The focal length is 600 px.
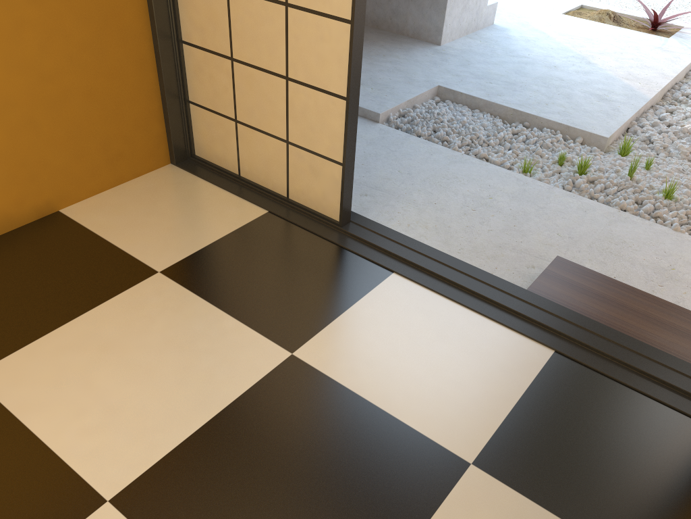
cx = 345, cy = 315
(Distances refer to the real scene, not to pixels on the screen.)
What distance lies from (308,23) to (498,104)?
85.0 inches

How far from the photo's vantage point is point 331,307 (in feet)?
6.99

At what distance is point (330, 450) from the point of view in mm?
1663

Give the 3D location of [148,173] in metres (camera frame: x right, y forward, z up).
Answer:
(-0.92, 2.79, 0.67)

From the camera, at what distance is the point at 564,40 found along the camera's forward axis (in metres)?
5.11

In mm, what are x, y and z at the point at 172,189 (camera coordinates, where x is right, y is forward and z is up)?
(-782, 2692, 570)

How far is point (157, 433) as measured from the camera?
167 centimetres

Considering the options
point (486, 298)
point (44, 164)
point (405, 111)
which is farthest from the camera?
point (405, 111)

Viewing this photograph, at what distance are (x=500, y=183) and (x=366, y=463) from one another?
207 cm

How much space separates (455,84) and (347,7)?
92.8 inches

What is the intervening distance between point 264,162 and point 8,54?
3.32 feet

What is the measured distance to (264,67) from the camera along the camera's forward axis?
7.68ft

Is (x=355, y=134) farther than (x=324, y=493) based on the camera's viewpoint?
Yes

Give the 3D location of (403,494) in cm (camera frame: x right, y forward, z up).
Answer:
(15, 157, -47)

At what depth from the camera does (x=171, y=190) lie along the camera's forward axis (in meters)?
2.69

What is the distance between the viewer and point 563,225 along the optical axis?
9.53ft

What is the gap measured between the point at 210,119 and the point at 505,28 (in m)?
3.69

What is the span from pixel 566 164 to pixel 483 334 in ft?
6.06

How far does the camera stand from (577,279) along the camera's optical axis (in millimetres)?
2401

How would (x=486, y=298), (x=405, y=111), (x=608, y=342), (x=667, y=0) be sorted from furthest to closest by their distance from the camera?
1. (x=667, y=0)
2. (x=405, y=111)
3. (x=486, y=298)
4. (x=608, y=342)

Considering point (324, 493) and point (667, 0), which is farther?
point (667, 0)

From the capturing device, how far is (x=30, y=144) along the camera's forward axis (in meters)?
2.29

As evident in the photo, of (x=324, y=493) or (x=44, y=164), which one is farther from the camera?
(x=44, y=164)
